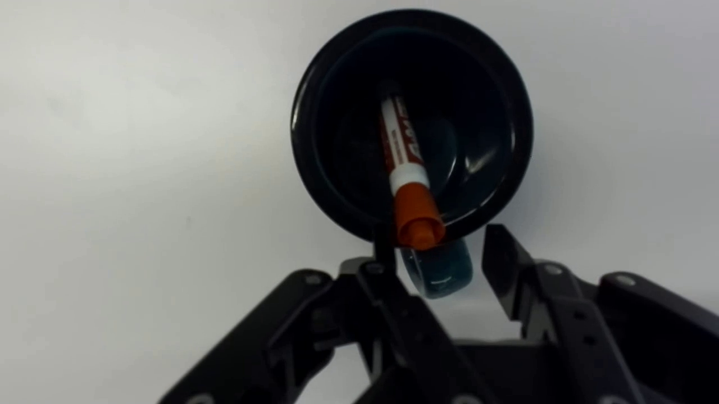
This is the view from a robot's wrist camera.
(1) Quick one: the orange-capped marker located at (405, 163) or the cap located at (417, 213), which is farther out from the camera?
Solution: the orange-capped marker
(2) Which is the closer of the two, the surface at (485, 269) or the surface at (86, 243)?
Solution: the surface at (485, 269)
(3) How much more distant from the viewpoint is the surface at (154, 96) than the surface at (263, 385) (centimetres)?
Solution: around 17.4 centimetres
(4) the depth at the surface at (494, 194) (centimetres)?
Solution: around 17.5 centimetres
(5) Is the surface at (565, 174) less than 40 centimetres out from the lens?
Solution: yes
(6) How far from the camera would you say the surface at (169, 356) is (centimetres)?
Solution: around 26.2 centimetres
